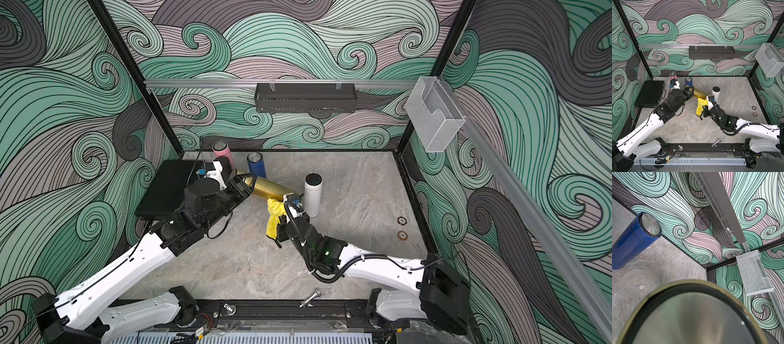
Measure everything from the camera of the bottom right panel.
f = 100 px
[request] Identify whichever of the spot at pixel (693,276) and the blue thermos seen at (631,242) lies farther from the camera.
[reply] the spot at pixel (693,276)
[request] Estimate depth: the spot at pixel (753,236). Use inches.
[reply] about 27.2 in
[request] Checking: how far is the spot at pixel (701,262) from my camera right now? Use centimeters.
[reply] about 91.7 cm
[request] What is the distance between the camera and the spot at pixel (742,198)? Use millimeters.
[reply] about 494 mm
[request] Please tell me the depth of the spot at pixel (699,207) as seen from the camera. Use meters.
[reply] about 0.518 m
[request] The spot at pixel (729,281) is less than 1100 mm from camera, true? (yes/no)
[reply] yes
